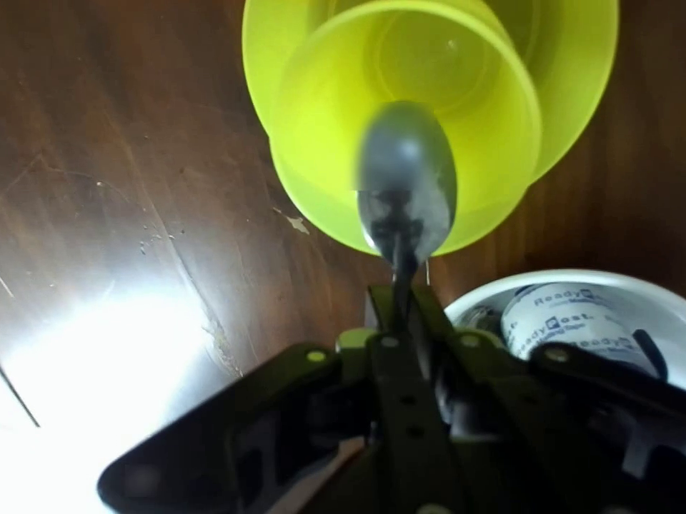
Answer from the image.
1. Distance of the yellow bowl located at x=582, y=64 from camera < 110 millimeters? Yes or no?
no
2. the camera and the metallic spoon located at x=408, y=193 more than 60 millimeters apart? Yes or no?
yes
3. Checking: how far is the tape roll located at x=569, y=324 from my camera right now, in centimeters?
That's 22.7 centimeters.
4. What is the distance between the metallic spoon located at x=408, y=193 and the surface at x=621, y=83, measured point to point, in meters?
It's about 0.128 meters.
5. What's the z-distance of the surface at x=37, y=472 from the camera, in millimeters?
Roughly 607 millimeters from the viewpoint.
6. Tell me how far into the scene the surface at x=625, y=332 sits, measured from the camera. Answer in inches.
Roughly 9.1 inches.
